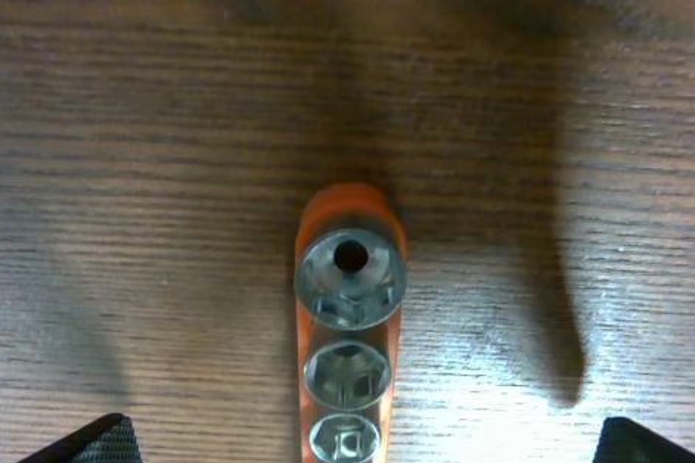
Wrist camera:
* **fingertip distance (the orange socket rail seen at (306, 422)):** 0.014 meters
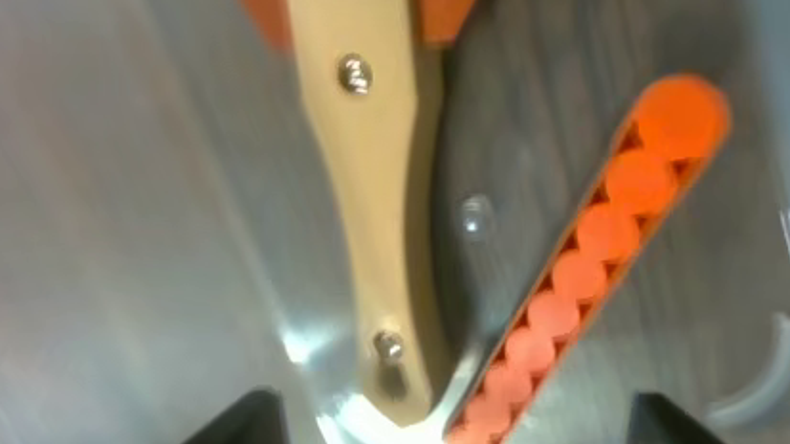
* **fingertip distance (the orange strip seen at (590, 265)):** 0.066 meters
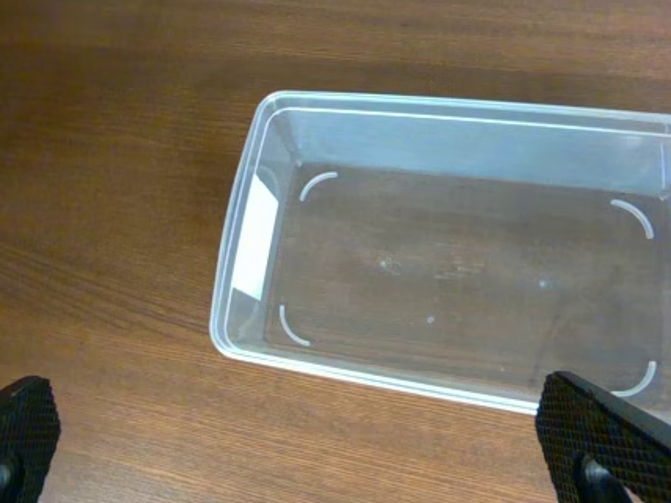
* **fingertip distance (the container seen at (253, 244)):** 0.280 meters
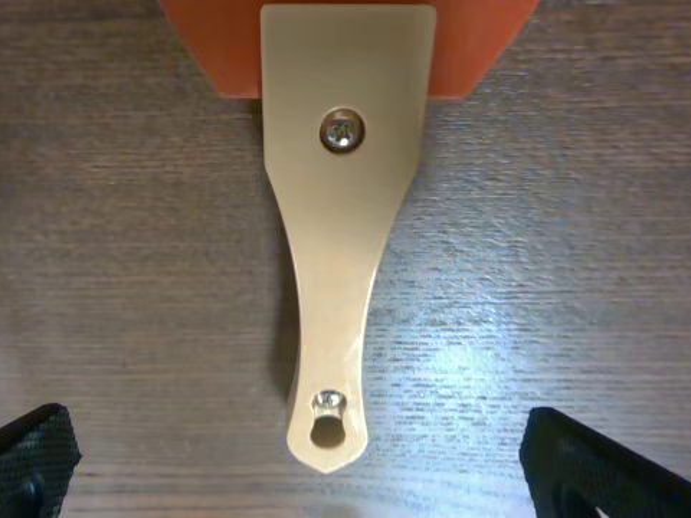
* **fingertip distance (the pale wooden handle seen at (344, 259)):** 0.041 meters
